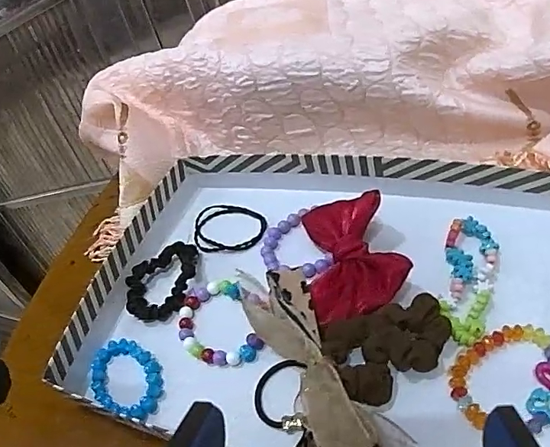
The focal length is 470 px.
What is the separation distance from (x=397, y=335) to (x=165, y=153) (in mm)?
268

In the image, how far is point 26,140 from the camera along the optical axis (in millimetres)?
981

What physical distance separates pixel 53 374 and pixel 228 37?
1.003ft

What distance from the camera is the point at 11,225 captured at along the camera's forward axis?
4.080 feet

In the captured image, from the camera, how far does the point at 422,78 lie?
1.137 feet

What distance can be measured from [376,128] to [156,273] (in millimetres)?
218

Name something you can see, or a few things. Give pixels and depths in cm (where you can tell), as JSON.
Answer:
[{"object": "red bow", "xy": [352, 264], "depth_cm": 28.8}, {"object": "tan bow", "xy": [310, 371], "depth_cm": 23.3}, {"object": "brown scrunchie", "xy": [394, 341], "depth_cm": 24.1}, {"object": "blue bead bracelet", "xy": [127, 379]}, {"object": "peach fringed cloth", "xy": [486, 58], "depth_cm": 34.1}]

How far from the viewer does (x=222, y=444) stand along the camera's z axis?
0.357ft

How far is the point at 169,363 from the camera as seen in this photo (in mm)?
302

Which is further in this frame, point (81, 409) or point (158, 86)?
point (158, 86)

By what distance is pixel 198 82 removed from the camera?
401 millimetres

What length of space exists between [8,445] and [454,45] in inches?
18.96

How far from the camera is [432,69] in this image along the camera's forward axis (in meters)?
0.353

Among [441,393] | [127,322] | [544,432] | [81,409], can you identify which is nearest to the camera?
[544,432]

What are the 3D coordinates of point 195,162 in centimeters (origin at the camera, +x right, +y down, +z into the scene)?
(-7.2, -5.5, 41.2)

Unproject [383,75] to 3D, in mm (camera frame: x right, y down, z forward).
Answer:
(79, -115, 340)

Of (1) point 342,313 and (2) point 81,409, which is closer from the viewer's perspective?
(1) point 342,313

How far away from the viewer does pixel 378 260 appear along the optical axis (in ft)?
0.905
